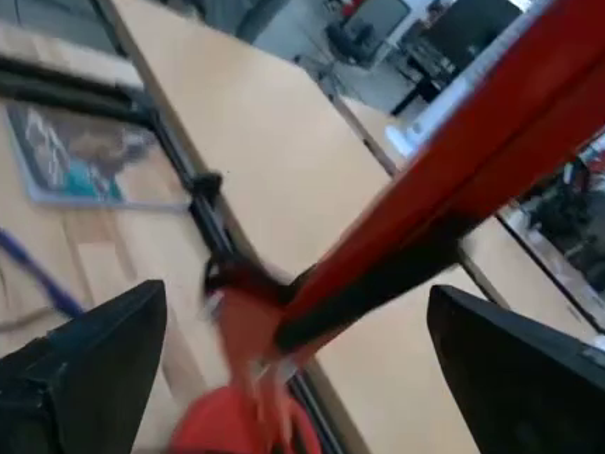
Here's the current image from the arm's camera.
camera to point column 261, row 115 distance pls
about 1.086 metres

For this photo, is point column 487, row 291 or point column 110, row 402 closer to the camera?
point column 110, row 402

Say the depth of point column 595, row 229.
about 2.989 metres

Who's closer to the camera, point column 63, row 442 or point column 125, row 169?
point column 63, row 442

